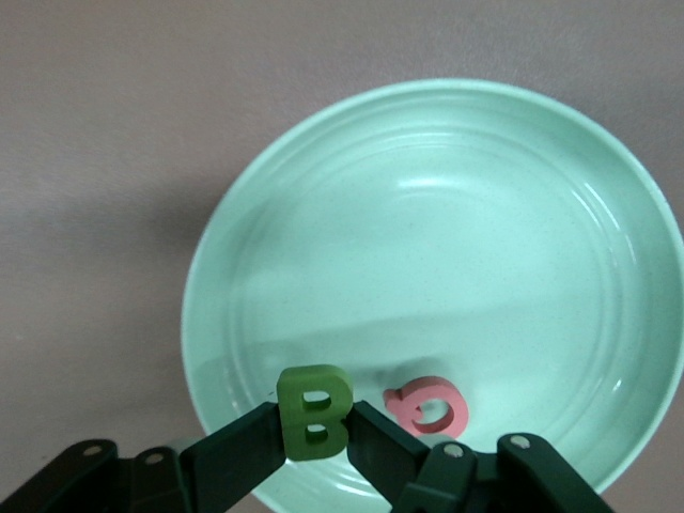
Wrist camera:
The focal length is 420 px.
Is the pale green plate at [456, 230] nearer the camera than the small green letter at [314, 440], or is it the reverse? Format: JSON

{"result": "small green letter"}

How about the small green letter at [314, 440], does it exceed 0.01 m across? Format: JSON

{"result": true}

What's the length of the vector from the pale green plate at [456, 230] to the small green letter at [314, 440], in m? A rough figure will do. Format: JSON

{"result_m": 0.10}

